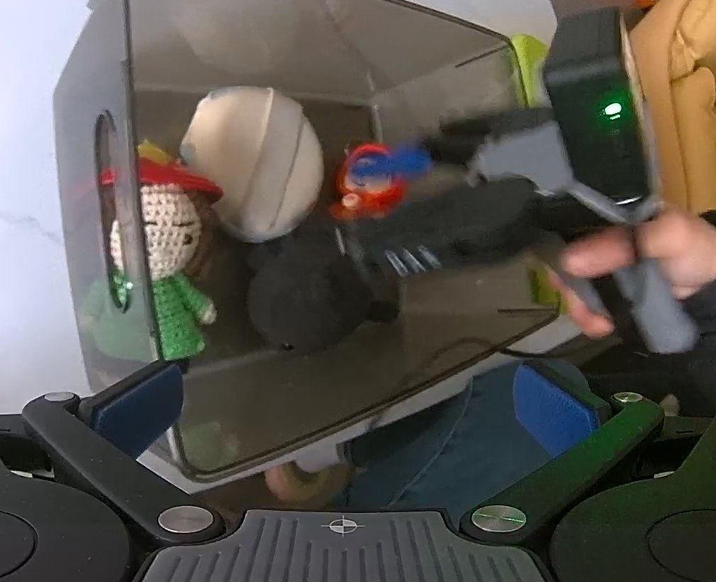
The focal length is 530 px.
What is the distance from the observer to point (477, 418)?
0.465 m

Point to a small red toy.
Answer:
[367,186]

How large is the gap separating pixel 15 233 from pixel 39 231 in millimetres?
14

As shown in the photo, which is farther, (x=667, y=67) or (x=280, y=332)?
(x=667, y=67)

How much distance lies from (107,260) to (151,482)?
0.145 metres

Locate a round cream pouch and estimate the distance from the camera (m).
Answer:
(264, 165), 0.261 m

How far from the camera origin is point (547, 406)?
11.7cm

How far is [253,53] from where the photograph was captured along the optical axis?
259 millimetres

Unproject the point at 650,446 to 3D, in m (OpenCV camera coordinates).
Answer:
(0.053, 0.029, 0.084)

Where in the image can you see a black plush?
(313, 294)

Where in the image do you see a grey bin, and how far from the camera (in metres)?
(107, 67), 0.159 metres

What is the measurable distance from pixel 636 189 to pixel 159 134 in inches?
9.18

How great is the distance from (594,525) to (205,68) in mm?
273

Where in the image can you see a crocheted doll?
[162,257]

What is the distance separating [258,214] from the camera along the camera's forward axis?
0.269 meters

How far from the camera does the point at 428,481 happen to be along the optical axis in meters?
0.444

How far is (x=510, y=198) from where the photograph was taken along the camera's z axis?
7.36 inches

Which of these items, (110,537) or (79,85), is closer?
(110,537)

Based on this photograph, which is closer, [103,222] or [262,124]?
[103,222]

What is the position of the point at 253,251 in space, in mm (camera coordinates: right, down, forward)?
(-61, -23, 308)

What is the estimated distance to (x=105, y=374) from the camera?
217 mm

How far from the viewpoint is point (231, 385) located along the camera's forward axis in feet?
0.981
